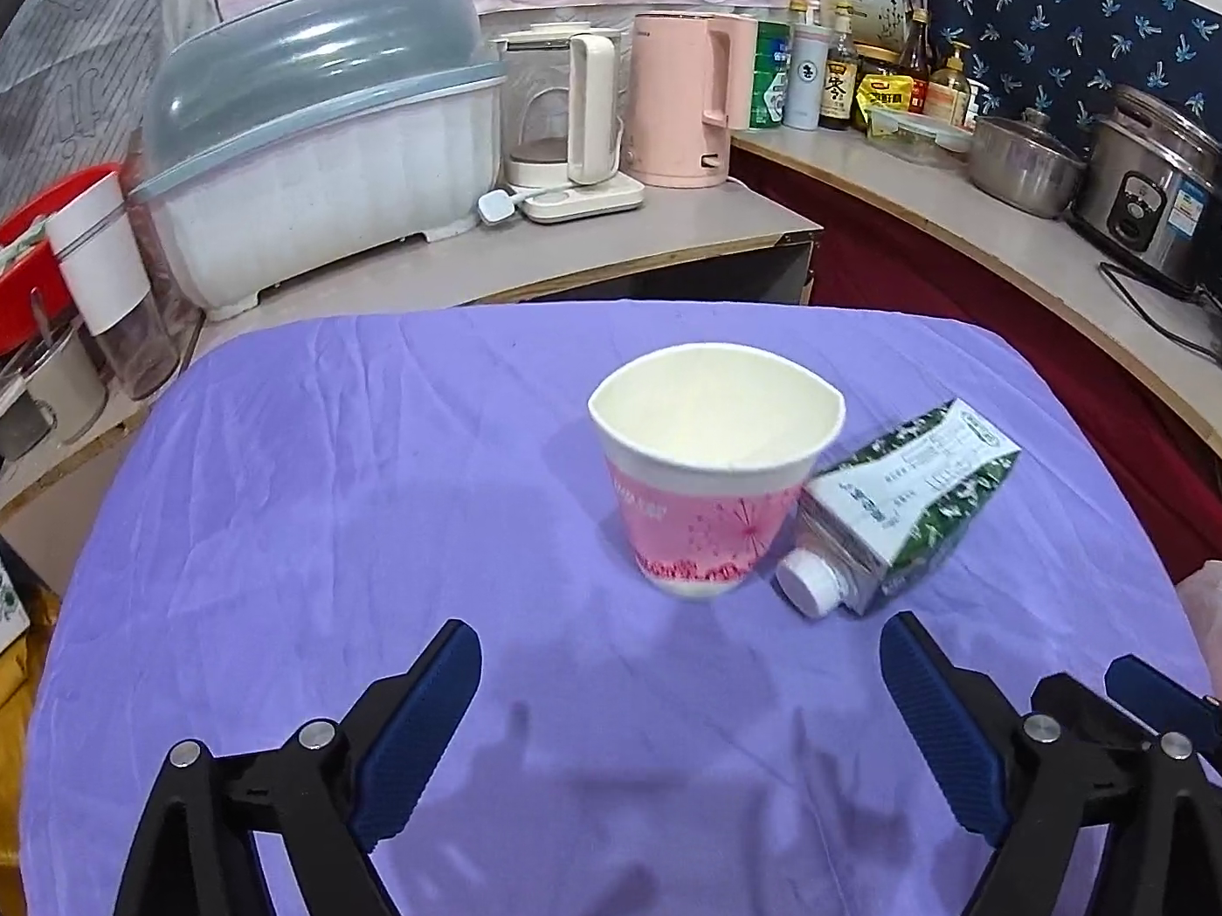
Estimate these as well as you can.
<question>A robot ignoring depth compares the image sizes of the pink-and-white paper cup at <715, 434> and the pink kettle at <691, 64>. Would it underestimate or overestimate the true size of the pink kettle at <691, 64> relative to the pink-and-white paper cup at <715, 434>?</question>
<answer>Underestimate.</answer>
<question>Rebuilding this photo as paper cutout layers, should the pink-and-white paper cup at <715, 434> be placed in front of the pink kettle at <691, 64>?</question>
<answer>Yes.</answer>
